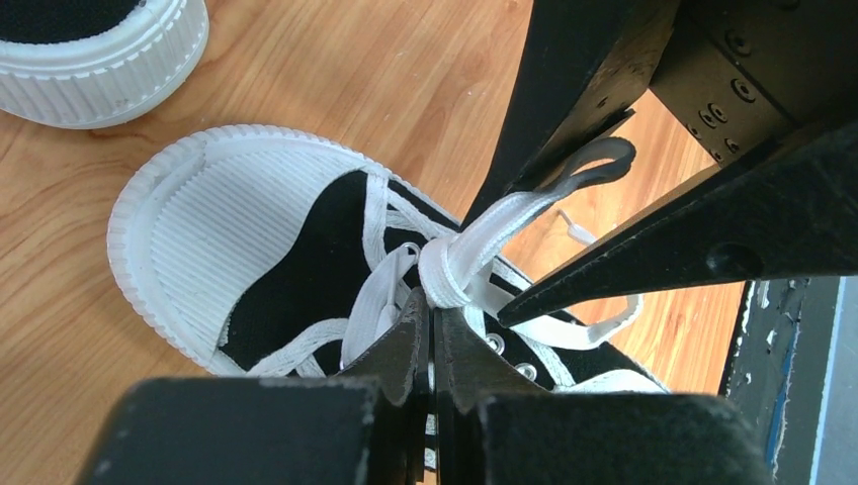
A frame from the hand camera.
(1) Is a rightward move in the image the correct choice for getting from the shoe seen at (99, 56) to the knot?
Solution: Yes.
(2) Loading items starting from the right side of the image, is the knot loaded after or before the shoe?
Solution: Before.
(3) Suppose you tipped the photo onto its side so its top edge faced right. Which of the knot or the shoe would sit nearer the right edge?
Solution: The shoe.
